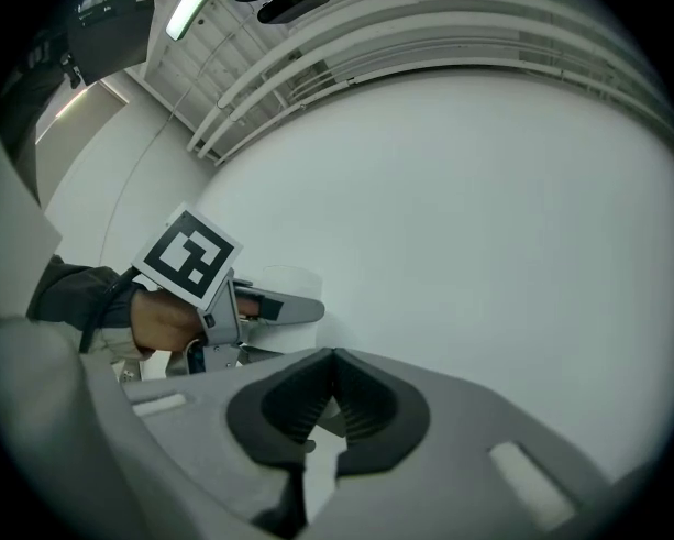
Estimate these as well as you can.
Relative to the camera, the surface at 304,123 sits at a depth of 84 cm.
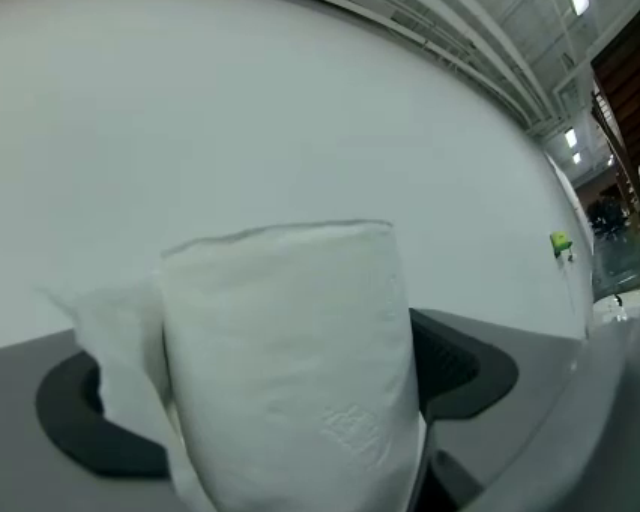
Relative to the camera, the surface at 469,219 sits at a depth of 67 cm.
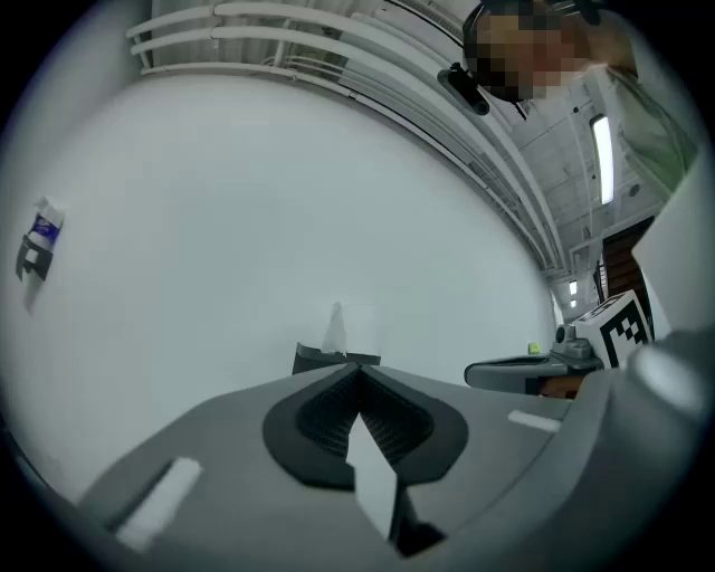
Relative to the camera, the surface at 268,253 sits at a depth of 40 cm.
